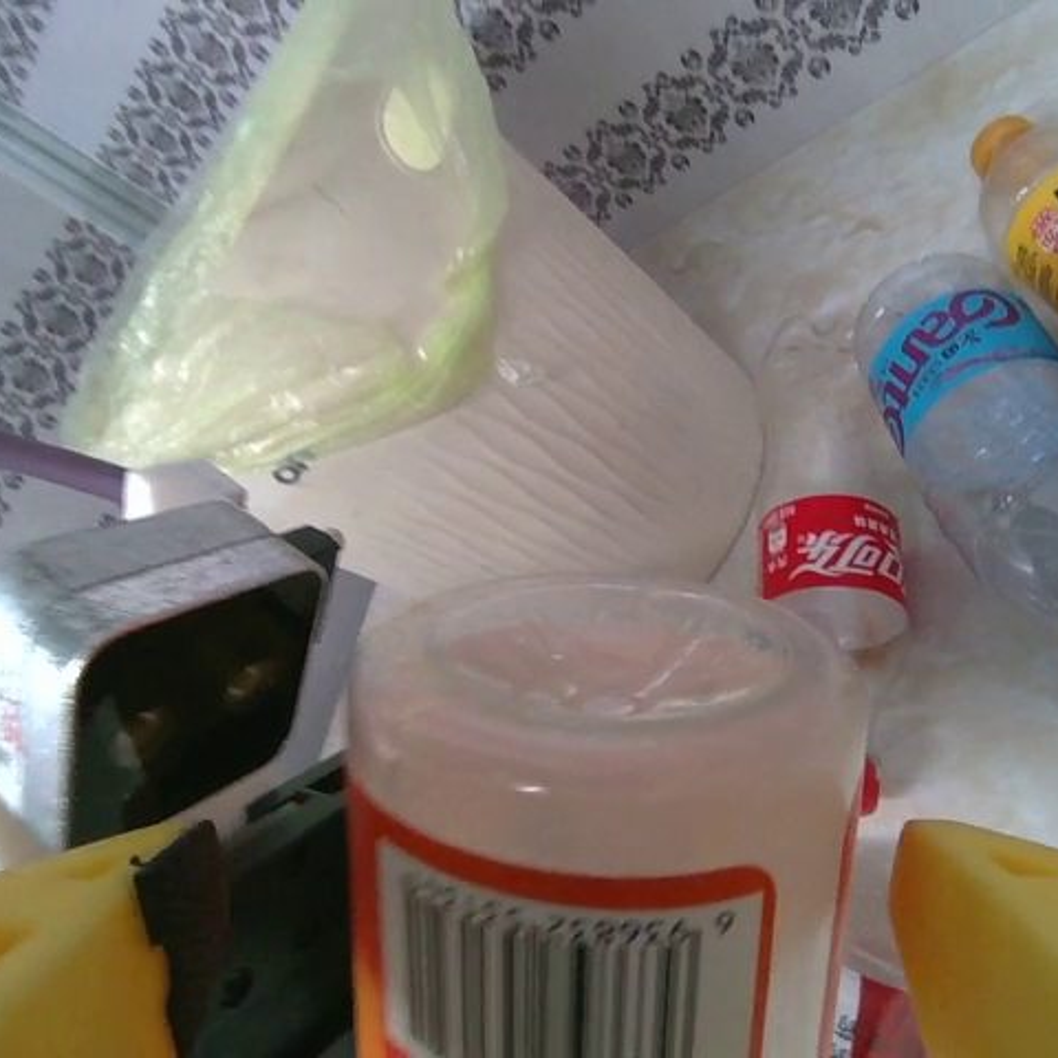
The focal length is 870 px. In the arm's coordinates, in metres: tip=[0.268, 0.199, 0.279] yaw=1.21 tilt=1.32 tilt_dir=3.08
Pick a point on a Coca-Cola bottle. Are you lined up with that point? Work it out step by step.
Coca-Cola bottle: at (829, 565)
Spot straight below the gripper: (557, 865)
Gap right in the picture ≈ -0.057 m (measured parallel to the ground, though from here the point appears right of the landing spot)
Gap up in the picture ≈ 0.190 m
Picture right, in the arm's axes = (cos(yaw), sin(yaw)) = (cos(1.21), sin(1.21)) = (0.353, 0.936)
Picture up, in the arm's axes = (-sin(yaw), cos(yaw)) = (-0.936, 0.353)
Move = gap right · picture right + gap up · picture up = -0.057 · (0.353, 0.936) + 0.190 · (-0.936, 0.353) = (-0.198, 0.014) m
Goal = tip + move = (0.268, 0.199) + (-0.198, 0.014) = (0.070, 0.213) m
Distance to move = √((-0.198)² + 0.014²) = 0.198 m
Lined up (within 0.02 m)? 0.198 ≥ 0.02, so no
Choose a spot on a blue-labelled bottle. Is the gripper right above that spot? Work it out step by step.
Blue-labelled bottle: at (1006, 444)
Spot straight below the gripper: (557, 865)
Gap right in the picture ≈ 0.021 m
Gap up in the picture ≈ 0.198 m
Picture right, in the arm's axes = (cos(yaw), sin(yaw)) = (cos(1.21), sin(1.21)) = (0.353, 0.936)
Picture up, in the arm's axes = (-sin(yaw), cos(yaw)) = (-0.936, 0.353)
Move = gap right · picture right + gap up · picture up = 0.021 · (0.353, 0.936) + 0.198 · (-0.936, 0.353) = (-0.178, 0.090) m
Goal = tip + move = (0.268, 0.199) + (-0.178, 0.090) = (0.090, 0.289) m
Distance to move = √((-0.178)² + 0.090²) = 0.199 m
Lined up (within 0.02 m)? 0.199 ≥ 0.02, so no
